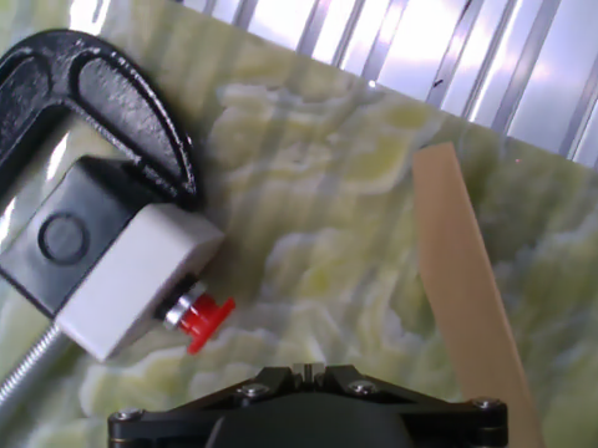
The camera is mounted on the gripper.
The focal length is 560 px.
From the image, the width of the button at (64, 234) is estimated at 2.3 centimetres.
